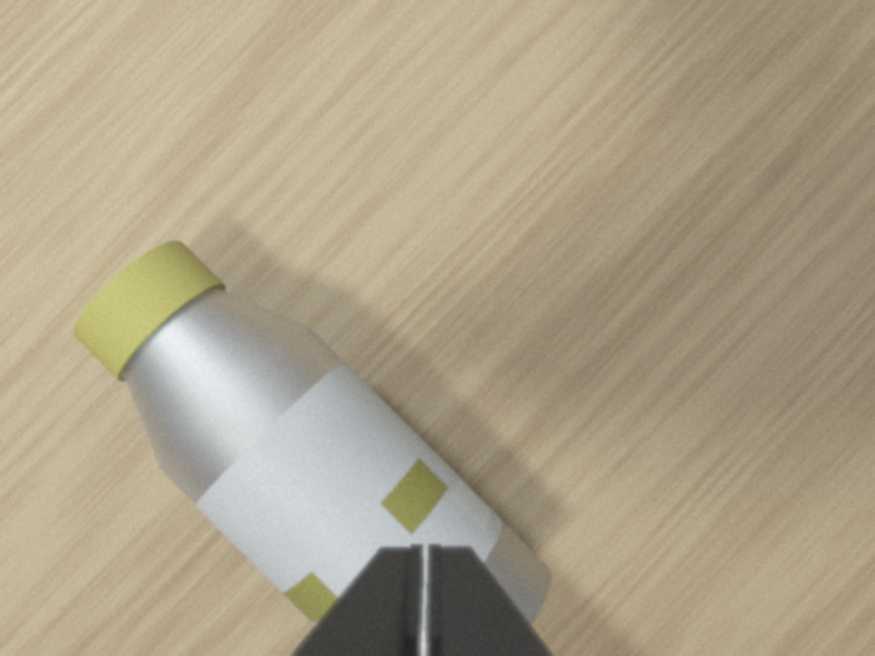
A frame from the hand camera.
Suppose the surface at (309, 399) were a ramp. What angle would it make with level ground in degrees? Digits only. 36
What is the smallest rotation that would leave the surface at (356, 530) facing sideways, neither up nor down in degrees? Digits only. 84
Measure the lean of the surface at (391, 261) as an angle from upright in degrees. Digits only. 90
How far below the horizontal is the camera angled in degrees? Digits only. 87
